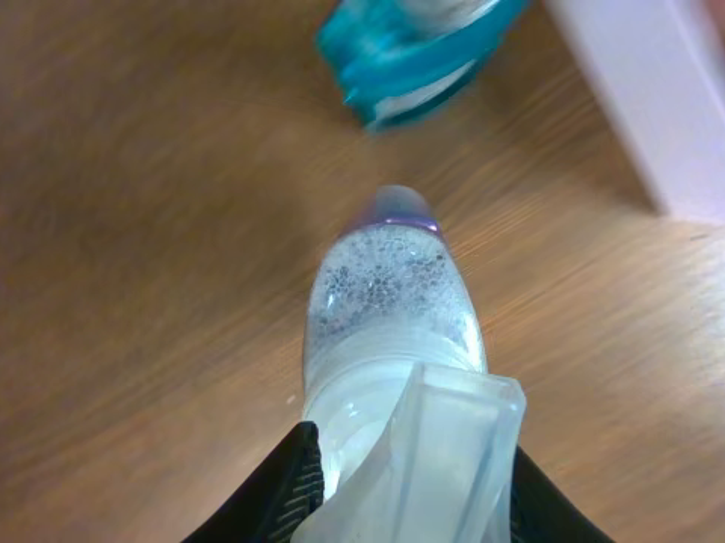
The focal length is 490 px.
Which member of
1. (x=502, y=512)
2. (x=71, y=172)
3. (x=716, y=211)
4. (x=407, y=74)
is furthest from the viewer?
(x=71, y=172)

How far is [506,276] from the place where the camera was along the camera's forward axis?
282mm

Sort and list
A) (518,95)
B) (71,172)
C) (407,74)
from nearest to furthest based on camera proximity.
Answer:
1. (407,74)
2. (518,95)
3. (71,172)

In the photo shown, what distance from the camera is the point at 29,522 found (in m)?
0.330

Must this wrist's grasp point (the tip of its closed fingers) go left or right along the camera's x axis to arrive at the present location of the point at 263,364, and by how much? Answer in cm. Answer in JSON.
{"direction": "left", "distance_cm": 6.6}

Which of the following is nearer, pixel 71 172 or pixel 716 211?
pixel 716 211

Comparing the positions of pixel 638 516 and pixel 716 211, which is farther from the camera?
pixel 638 516

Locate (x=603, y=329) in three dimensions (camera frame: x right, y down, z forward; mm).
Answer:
(144, 35, 282)

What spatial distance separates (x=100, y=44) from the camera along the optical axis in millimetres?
280

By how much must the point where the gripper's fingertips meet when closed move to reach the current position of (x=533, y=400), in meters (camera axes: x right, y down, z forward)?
(0.098, 0.045, 0.197)

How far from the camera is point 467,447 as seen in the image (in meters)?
0.079

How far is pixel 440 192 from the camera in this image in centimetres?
27.7

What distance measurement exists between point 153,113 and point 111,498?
0.791 ft

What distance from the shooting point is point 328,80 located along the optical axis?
0.273m

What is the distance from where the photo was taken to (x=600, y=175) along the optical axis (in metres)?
0.269

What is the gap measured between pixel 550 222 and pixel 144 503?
0.308 metres

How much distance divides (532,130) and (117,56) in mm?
234

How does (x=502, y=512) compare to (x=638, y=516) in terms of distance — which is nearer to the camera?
(x=502, y=512)

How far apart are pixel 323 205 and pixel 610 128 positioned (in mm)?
168

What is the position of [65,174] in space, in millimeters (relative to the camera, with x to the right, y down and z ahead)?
(-169, -56, 293)

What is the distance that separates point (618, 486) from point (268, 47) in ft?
1.105

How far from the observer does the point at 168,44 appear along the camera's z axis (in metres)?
0.277

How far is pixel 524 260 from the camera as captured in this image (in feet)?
0.917

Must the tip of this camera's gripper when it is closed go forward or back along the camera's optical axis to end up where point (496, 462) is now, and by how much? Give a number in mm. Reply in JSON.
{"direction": "back", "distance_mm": 21}

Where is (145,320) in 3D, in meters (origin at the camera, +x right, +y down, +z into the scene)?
(-0.129, 0.029, 0.303)

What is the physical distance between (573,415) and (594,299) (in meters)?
0.074

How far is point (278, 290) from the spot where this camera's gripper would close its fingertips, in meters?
0.208
